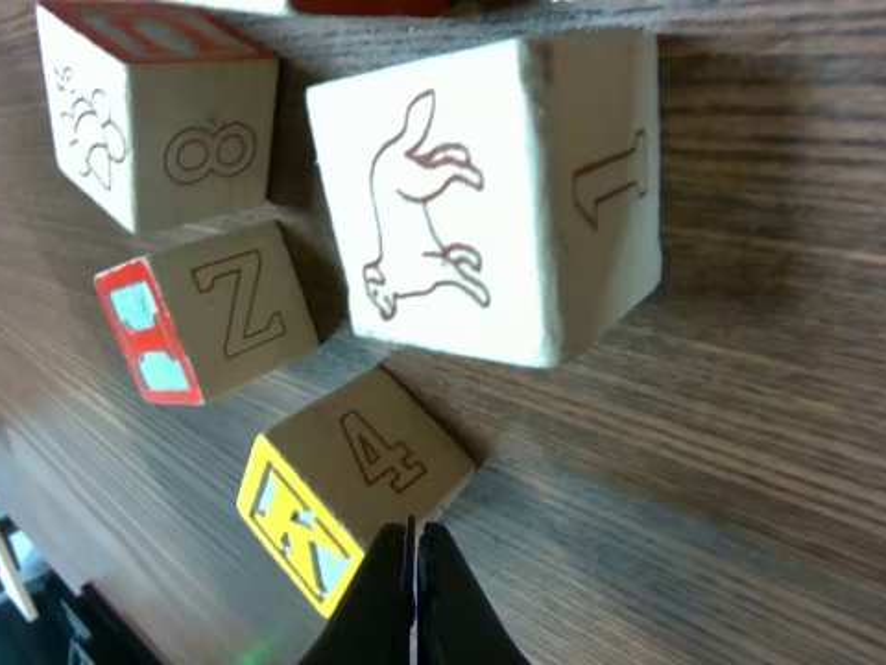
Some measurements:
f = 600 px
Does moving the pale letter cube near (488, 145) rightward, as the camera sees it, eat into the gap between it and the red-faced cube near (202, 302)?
no

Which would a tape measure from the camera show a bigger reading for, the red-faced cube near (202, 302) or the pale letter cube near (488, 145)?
the red-faced cube

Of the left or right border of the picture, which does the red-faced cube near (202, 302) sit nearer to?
left

